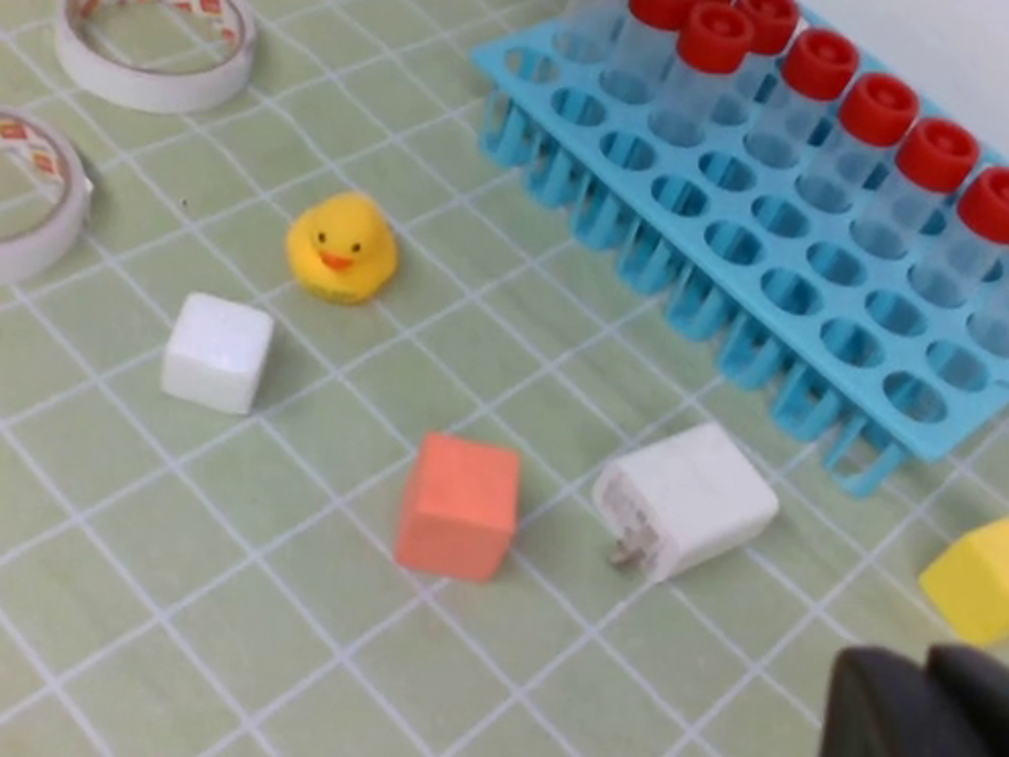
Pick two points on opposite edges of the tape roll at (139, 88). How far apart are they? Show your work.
Real size ≈ 9.5 cm
Edges: (55, 39), (255, 39)
Apparent size = 255 - 55 = 200 px
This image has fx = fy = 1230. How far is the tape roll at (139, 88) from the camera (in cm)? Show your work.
Distance = focal length * real size / apparent size = 1230 * 9.5 / 200 = 58.4 cm
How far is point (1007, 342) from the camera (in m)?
0.54
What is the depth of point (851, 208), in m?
0.57
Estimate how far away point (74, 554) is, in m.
0.44
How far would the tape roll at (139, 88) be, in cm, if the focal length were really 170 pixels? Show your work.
Distance = focal length * real size / apparent size = 170 * 9.5 / 200 = 8.1 cm
